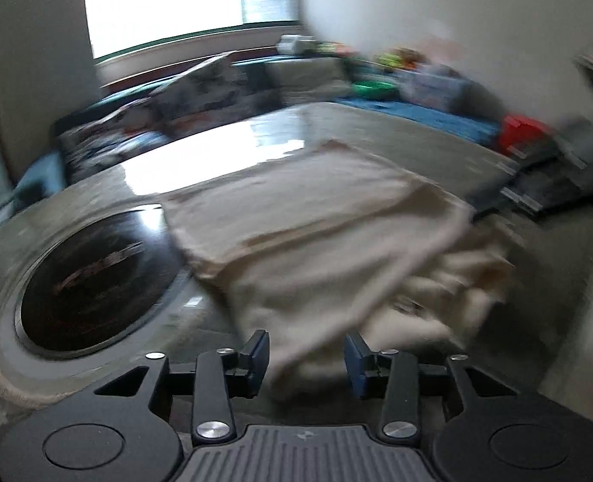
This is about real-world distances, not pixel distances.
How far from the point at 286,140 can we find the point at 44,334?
1.521ft

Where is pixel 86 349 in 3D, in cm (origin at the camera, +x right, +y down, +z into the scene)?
(-17.3, 8.5, 20.8)

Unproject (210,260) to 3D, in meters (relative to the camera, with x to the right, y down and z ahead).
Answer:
(-0.073, 0.016, 0.262)

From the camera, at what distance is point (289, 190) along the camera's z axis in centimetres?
36.7

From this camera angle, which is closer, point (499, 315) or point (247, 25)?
point (499, 315)

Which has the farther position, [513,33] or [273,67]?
[273,67]

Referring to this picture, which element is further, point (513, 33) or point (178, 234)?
point (513, 33)

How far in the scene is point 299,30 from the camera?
9.270 feet

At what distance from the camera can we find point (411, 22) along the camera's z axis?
1.929m

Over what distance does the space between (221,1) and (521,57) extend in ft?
8.498

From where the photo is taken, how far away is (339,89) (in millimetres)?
2197

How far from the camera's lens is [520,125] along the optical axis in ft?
4.421

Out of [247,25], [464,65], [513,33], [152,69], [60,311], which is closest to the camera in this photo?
[60,311]

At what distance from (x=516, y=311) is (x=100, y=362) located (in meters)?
0.322

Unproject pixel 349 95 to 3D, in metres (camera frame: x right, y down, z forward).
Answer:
(0.389, -1.093, 2.201)

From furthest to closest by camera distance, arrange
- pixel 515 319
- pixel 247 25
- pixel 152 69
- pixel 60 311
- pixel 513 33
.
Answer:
pixel 247 25, pixel 152 69, pixel 513 33, pixel 60 311, pixel 515 319

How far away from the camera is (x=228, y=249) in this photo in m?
0.284

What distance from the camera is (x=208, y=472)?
0.043 meters

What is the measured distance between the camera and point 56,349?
0.207 meters

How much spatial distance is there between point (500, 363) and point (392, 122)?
1.801 feet

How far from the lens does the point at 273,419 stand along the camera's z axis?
159 millimetres

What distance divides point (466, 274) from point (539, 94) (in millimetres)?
2071
